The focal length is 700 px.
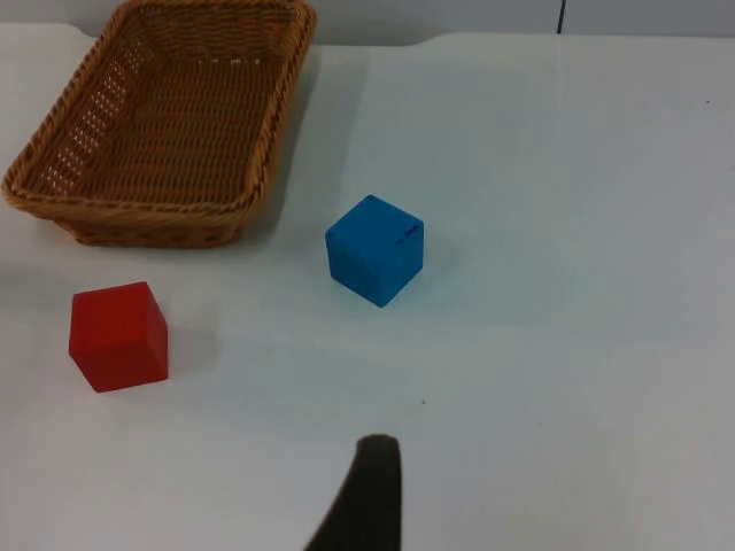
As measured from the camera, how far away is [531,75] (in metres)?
0.666

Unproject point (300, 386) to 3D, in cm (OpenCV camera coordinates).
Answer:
(-4.3, 6.0, 46.0)

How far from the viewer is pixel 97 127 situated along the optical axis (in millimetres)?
601

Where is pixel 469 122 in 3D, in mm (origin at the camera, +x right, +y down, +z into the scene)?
(92, -156, 628)

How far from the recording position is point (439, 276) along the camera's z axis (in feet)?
1.685

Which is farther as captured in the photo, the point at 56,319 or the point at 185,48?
the point at 185,48

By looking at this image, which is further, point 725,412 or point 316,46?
point 316,46

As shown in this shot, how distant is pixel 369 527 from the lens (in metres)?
0.086

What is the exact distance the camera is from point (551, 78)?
2.171 feet

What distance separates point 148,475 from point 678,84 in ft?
1.827

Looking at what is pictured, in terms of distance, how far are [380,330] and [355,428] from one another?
7.8 centimetres

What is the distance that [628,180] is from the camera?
22.24 inches

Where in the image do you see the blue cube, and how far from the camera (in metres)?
(376, 249), 0.467 metres

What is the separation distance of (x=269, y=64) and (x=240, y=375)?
0.352 meters

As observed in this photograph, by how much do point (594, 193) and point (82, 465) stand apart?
42.0 cm

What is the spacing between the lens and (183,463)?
1.409 feet

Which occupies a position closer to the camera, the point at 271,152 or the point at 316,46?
the point at 271,152

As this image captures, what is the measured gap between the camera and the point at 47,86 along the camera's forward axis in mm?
704
